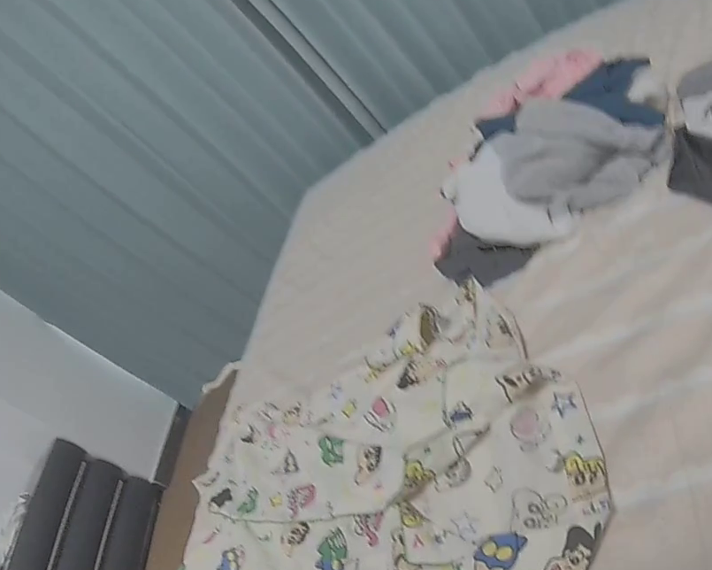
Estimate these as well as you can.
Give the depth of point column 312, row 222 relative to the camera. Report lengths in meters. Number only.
1.26
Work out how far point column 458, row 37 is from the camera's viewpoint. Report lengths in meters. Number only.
1.37
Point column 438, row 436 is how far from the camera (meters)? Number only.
0.42
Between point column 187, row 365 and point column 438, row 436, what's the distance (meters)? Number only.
2.04
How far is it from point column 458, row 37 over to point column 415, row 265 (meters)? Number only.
1.02
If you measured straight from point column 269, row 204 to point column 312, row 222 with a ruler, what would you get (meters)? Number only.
0.56
